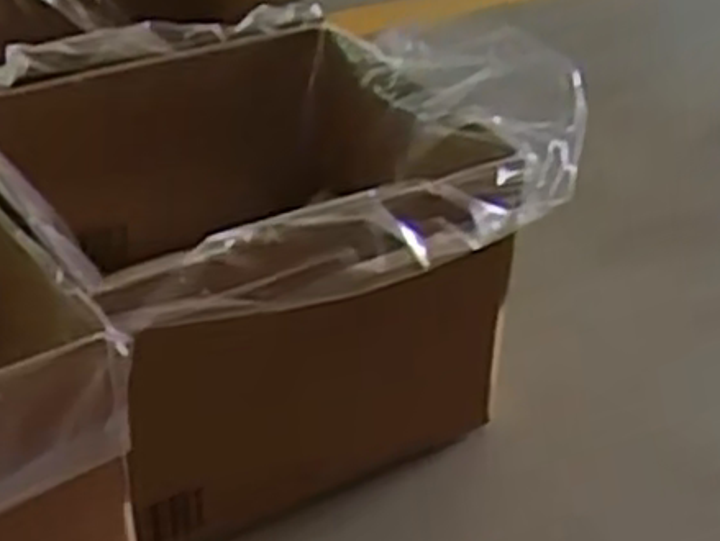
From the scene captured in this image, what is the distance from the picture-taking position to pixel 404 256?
0.836 meters

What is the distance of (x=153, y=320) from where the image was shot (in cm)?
77.5

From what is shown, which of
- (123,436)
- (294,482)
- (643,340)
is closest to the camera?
(123,436)

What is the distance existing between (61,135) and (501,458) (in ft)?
1.696

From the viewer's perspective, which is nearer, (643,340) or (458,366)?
(458,366)

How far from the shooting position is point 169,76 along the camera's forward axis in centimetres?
105.4

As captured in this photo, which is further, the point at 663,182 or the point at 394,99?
the point at 663,182

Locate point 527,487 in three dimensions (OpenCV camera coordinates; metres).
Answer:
(0.158, 0.206, 1.054)

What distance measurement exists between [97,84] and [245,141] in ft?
0.505

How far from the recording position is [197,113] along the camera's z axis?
107.8 cm

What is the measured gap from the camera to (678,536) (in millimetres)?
1041

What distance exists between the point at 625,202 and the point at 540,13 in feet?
1.421

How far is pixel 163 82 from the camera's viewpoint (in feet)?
3.465

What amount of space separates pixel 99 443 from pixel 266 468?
0.226 meters

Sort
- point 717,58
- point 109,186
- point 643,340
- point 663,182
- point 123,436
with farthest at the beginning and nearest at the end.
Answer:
point 717,58
point 663,182
point 643,340
point 109,186
point 123,436

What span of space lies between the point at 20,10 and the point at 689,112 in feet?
2.887

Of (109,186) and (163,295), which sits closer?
(163,295)

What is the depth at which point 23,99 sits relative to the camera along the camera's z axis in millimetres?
1005

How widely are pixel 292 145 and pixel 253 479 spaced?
340 millimetres

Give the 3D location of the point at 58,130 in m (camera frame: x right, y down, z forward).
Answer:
(-0.280, -0.130, 1.037)

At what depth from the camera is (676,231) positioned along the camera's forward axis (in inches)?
52.99

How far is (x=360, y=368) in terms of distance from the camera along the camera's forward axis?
3.098 ft

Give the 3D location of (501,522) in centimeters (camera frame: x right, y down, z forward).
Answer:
(13.1, 23.4, 103.4)
